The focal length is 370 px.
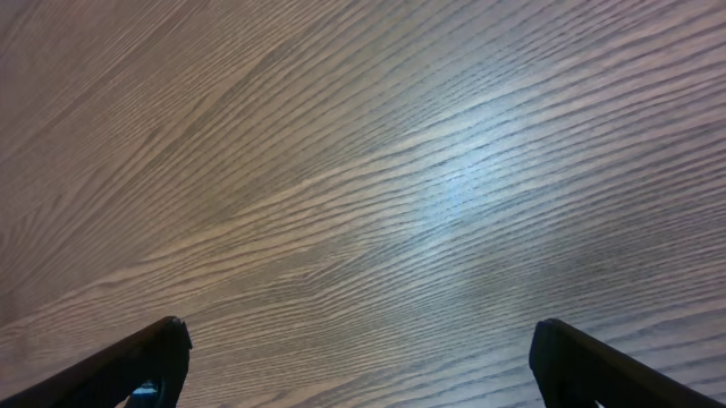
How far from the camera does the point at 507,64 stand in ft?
0.807

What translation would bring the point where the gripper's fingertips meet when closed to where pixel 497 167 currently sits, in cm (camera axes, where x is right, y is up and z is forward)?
(9.4, 5.9, 15.5)

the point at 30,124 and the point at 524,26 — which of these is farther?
the point at 30,124

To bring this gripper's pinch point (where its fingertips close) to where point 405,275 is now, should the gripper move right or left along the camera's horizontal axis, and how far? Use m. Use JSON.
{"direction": "right", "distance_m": 0.034}

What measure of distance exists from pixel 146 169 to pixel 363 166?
249 mm

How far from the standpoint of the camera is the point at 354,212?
0.958 feet

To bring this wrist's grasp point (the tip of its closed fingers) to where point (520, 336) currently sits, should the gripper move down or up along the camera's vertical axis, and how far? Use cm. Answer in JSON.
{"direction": "down", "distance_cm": 5.5}

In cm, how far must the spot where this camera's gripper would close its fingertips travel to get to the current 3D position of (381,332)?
20.2

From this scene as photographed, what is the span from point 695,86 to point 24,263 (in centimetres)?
70.9

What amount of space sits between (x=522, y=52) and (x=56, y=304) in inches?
22.77

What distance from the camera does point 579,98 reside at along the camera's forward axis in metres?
0.229

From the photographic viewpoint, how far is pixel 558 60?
0.234m

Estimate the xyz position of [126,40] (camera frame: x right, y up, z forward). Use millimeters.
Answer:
(-255, 177, 398)

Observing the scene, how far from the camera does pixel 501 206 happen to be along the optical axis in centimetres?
24.8

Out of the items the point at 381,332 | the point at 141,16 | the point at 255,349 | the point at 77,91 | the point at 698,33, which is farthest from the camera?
the point at 77,91

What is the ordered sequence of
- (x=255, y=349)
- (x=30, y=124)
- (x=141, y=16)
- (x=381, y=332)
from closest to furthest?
(x=381, y=332) < (x=255, y=349) < (x=141, y=16) < (x=30, y=124)

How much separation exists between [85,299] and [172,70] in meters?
0.291

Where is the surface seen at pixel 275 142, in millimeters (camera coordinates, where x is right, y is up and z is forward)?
(-74, 52, 322)

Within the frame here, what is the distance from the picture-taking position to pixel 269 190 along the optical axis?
0.325m

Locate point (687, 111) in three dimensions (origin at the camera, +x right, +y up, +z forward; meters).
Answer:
(0.187, 0.052, 0.208)

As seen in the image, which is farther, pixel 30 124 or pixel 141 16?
pixel 30 124

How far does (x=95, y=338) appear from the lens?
42.5cm

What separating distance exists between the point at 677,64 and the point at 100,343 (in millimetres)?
582

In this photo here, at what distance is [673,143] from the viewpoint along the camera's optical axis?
21.1 cm

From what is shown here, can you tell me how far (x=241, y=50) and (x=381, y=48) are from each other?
0.138m

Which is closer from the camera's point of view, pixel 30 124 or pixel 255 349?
pixel 255 349

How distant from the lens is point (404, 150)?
275 millimetres
